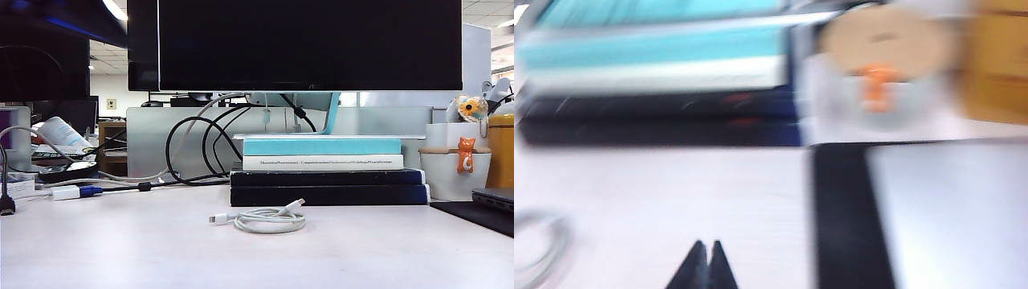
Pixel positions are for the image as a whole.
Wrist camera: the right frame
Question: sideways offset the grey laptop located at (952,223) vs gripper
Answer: Right: 145 mm.

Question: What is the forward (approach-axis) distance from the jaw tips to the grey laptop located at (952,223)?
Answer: 129 mm.

